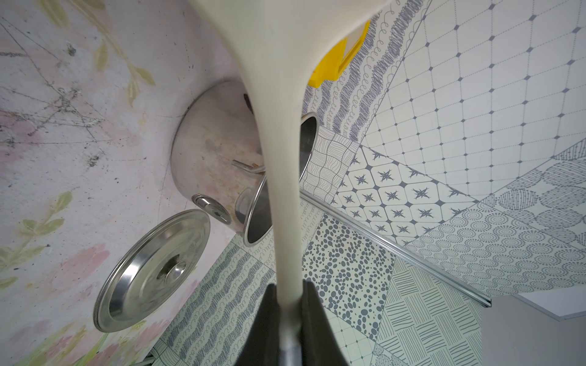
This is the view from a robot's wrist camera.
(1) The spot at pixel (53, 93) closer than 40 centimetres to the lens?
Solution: yes
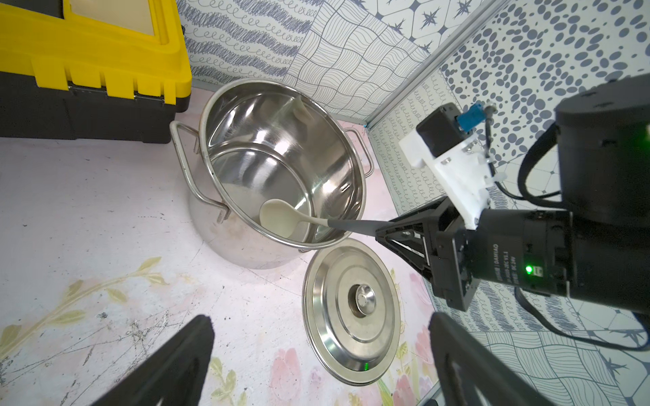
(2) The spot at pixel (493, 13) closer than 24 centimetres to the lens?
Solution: no
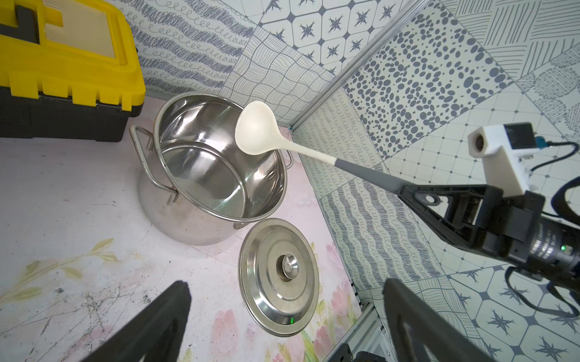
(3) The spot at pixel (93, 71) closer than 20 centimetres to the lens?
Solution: no
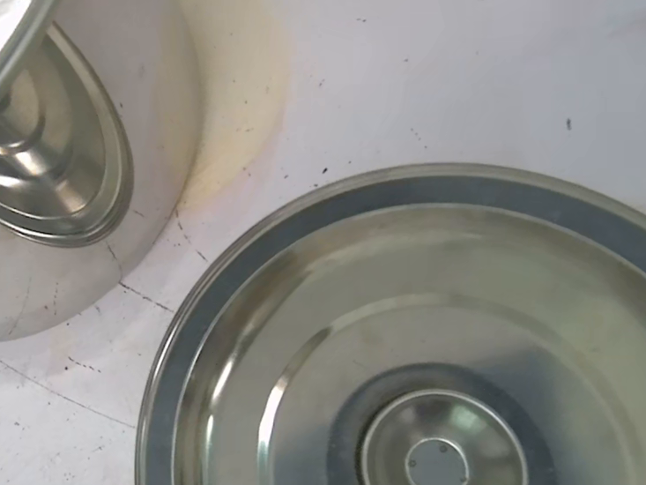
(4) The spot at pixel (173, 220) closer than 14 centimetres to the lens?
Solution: no
